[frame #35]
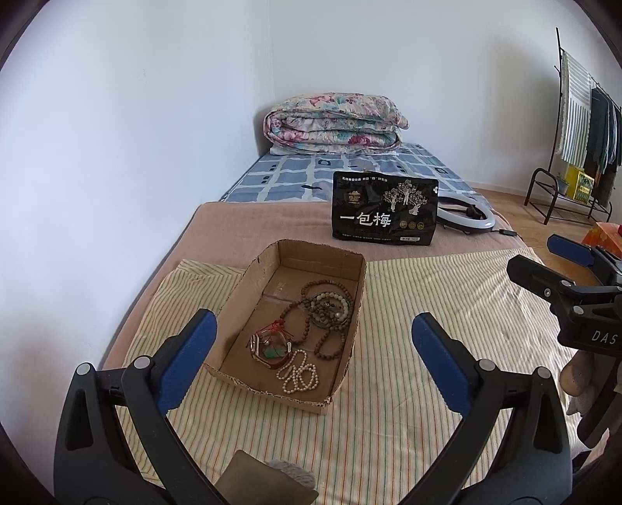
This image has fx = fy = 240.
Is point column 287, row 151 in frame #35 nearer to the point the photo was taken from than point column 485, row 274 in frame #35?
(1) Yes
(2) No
2
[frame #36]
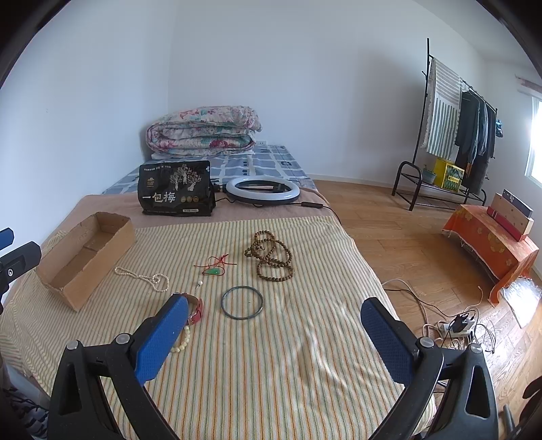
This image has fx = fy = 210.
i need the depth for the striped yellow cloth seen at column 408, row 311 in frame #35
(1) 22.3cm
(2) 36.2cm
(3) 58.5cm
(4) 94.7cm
2
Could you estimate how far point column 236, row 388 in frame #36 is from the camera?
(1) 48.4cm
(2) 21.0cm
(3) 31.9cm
2
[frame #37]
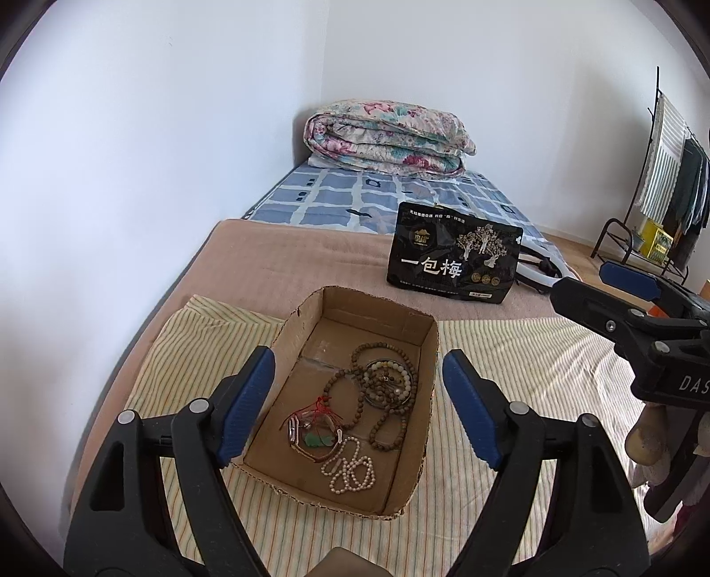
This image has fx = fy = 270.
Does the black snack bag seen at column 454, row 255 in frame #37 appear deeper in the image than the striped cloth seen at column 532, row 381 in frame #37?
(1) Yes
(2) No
1
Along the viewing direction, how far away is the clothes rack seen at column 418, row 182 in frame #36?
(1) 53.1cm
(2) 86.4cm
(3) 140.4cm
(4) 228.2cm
3
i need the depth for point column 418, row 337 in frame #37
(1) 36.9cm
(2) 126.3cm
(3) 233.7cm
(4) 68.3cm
1
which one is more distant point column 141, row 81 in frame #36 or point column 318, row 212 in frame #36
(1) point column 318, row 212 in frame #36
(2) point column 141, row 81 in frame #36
2
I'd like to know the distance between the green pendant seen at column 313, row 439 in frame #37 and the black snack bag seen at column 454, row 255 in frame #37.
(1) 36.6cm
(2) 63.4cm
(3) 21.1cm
1
